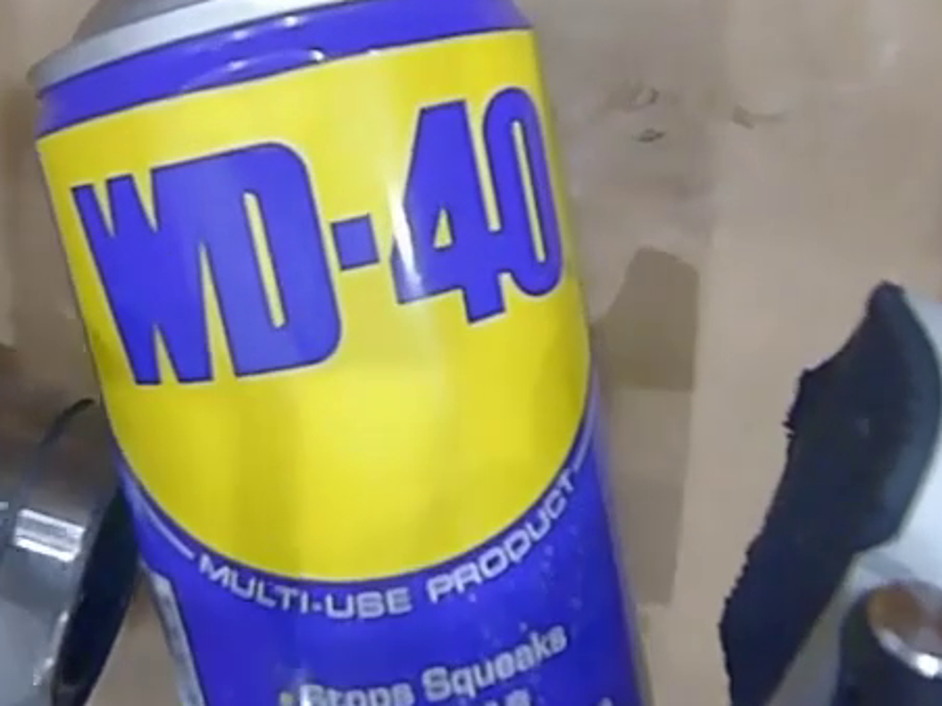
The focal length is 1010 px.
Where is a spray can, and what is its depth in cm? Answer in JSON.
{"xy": [292, 134], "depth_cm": 10.0}
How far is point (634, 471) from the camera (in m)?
0.170
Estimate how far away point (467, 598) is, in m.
0.111
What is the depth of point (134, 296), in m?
0.110
